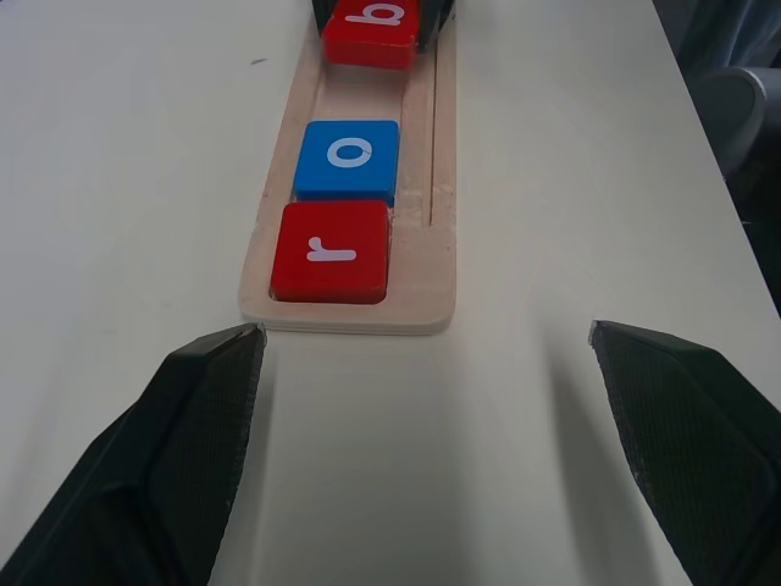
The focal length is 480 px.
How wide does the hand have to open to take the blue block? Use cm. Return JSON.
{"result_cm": 3.1}
